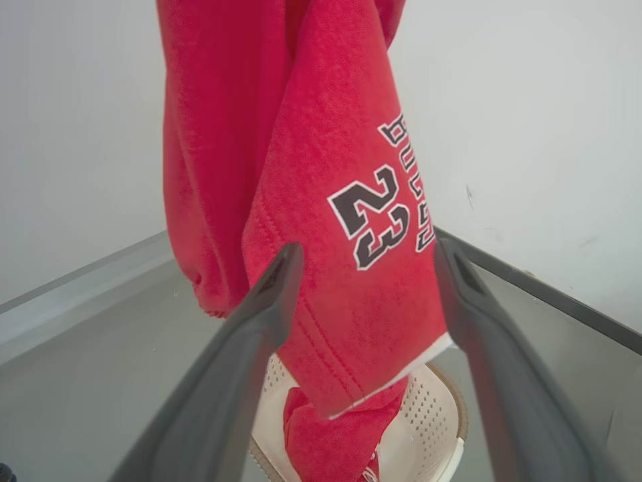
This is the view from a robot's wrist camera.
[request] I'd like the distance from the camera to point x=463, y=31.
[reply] 67.1 cm
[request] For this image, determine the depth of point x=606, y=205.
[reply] 57.6 cm
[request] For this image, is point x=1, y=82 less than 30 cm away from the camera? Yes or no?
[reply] No
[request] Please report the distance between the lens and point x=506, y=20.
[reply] 60.4 cm
